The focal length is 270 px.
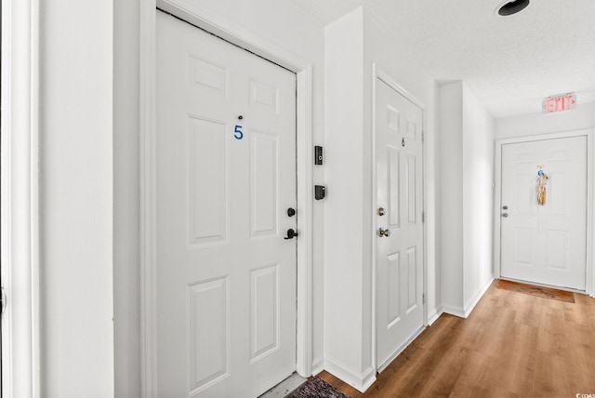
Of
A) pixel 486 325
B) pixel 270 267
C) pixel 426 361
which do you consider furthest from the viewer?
pixel 486 325

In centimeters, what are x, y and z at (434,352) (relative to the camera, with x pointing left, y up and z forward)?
(-105, -118, 209)

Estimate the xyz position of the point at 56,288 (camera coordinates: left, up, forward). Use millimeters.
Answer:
(594, -221, 675)

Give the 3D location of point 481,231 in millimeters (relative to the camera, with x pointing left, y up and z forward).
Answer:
(-2272, -397, 3389)

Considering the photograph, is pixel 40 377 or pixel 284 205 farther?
pixel 284 205

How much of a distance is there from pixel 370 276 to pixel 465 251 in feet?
5.17

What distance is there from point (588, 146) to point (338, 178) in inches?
143

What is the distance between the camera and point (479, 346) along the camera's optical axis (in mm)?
2176

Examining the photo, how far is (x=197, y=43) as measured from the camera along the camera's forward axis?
1290 mm

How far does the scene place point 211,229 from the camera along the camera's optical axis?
135 centimetres

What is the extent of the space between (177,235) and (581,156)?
15.3ft

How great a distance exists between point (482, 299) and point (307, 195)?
9.30ft

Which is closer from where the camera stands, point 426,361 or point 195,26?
point 195,26

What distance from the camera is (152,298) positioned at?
3.63 ft

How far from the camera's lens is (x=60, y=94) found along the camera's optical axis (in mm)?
686

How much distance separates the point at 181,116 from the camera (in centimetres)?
124

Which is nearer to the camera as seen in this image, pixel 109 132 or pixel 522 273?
pixel 109 132

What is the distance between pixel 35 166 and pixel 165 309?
2.56 ft

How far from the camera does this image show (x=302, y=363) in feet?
5.72

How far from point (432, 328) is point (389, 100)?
6.71ft

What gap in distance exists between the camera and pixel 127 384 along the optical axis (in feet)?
3.47

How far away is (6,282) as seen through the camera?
2.07 feet

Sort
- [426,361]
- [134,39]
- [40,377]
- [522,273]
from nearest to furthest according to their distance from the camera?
[40,377], [134,39], [426,361], [522,273]
